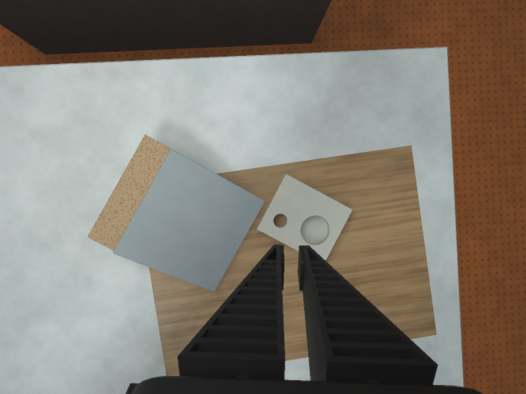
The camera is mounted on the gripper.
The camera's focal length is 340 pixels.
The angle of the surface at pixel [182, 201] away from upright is 68°.
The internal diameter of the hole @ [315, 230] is 3.3 cm.
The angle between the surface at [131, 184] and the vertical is 90°.
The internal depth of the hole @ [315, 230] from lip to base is 1.1 cm.
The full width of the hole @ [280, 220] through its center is 1.5 cm.
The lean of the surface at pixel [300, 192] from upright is 90°.
